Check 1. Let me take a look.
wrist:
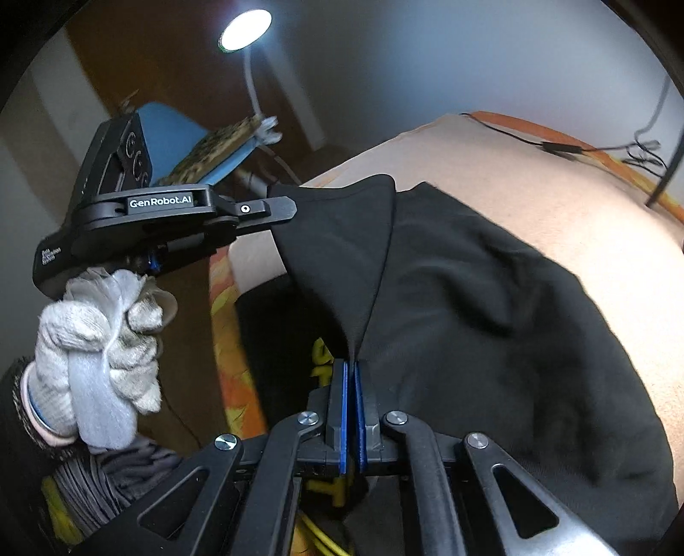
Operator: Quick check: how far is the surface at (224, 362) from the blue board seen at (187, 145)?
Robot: ~0.858 m
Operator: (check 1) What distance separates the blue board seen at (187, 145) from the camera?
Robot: ~0.687 m
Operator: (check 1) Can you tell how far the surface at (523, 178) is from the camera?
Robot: ~0.237 m
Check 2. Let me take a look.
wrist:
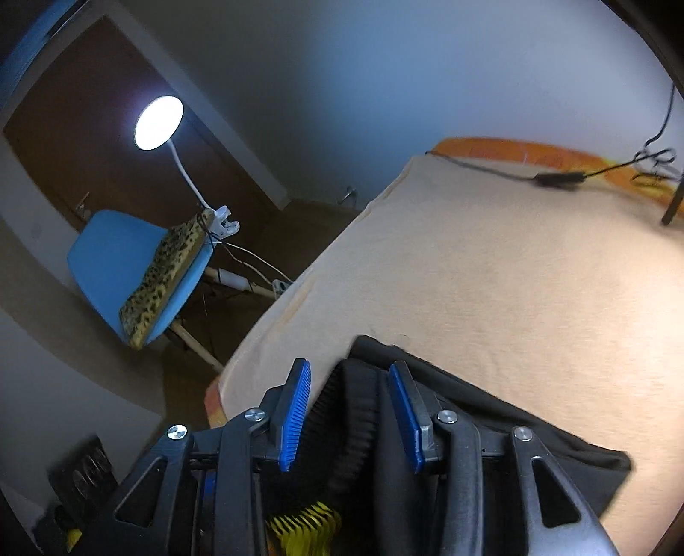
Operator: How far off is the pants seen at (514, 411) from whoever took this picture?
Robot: ~0.134 m
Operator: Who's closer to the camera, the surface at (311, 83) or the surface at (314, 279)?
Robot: the surface at (314, 279)
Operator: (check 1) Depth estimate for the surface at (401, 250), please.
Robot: ~0.200 m
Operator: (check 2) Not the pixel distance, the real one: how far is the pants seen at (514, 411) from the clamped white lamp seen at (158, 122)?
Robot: ~0.563 m
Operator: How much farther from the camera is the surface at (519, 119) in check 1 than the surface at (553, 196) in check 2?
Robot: 0.130 m
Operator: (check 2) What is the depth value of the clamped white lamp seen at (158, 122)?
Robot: ~0.274 m
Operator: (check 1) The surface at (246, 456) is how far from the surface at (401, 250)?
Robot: ~0.176 m
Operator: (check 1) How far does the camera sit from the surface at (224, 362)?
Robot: ~0.236 m
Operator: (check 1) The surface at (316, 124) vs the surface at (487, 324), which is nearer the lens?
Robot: the surface at (487, 324)
